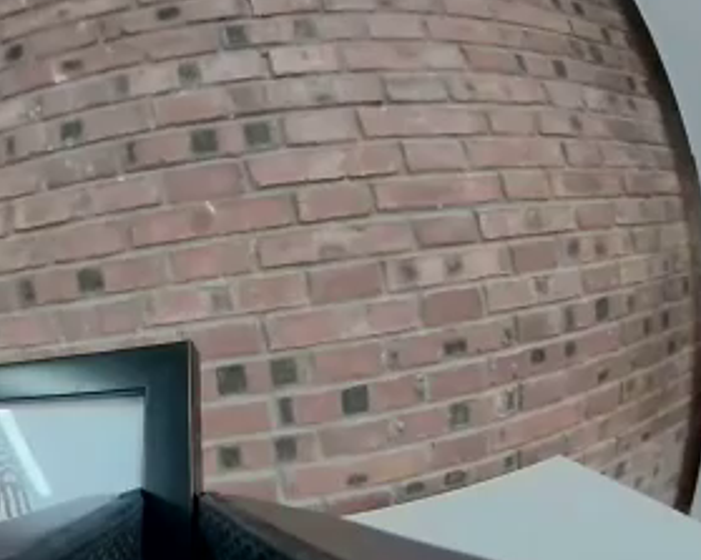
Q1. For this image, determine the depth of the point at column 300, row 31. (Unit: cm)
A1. 58.1 cm

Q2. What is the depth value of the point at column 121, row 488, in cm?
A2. 9.0 cm

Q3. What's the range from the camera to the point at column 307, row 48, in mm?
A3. 582 mm

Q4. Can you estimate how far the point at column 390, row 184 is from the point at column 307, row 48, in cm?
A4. 25.0 cm

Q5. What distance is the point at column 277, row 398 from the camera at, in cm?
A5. 53.0 cm

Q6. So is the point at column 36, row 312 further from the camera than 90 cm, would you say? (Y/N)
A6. N

